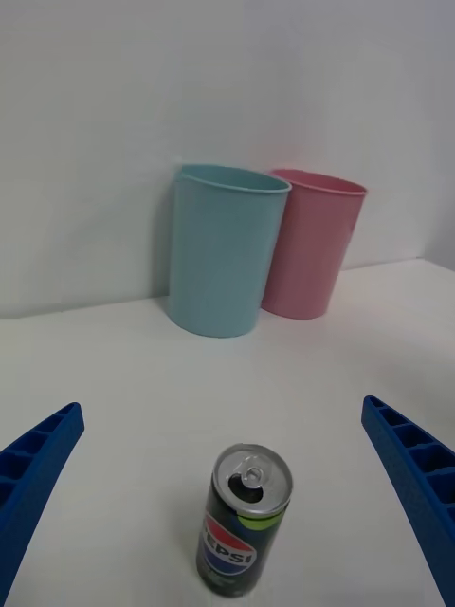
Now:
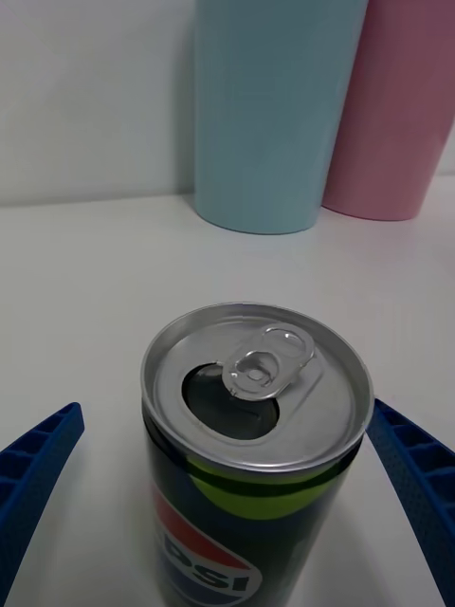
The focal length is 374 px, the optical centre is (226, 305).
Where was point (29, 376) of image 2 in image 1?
[94, 466]
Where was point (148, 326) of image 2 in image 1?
[159, 423]
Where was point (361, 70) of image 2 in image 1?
[284, 226]
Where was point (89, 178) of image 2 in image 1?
[86, 291]
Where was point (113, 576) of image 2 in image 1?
[177, 574]
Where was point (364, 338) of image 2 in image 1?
[292, 422]
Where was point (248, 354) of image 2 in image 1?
[249, 469]
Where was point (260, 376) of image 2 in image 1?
[254, 477]
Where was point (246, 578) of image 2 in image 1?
[251, 555]
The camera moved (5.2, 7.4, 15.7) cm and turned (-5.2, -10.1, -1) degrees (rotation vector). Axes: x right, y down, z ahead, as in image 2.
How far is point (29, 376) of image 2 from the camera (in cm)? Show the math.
In image 1: (94, 466)
Lens distortion: small
Without the rotation = (94, 466) rotated by (5.2, 10.1, 1) degrees = (165, 420)
Disparity in x = 165 - 29 = 136 px
Pixels from centre = 165 - 226 = -61 px
Depth = (focal length × move right - pixels from centre × move ahead) / disparity = (374 × 5.2 - (-61) × 15.7) / 136 = (1944.8 - (-957.7)) / 136 = 2902.5 / 136 = 21.3 cm
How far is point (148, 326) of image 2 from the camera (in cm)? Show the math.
In image 1: (159, 423)
Lens distortion: small
Without the rotation = (159, 423) rotated by (5.2, 10.1, 1) degrees = (225, 384)
Disparity in x = 225 - 148 = 77 px
Pixels from centre = 225 - 226 = -1 px
Depth = (focal length × move right - pixels from centre × move ahead) / disparity = (374 × 5.2 - (-1) × 15.7) / 77 = (1944.8 - (-15.7)) / 77 = 1960.5 / 77 = 25.5 cm
